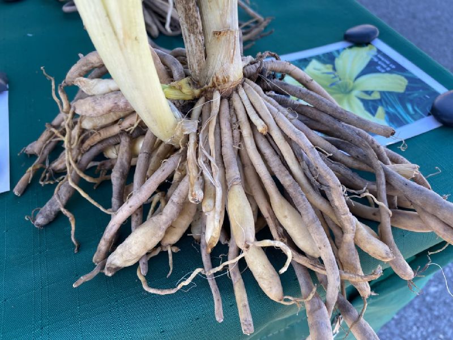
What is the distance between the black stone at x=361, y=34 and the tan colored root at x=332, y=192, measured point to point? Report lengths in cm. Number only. 37.8
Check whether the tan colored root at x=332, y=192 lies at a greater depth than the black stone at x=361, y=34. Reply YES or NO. NO
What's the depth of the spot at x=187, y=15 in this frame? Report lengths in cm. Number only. 41.4
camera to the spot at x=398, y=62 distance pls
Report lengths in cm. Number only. 66.5
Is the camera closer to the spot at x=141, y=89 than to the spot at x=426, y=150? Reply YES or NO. YES
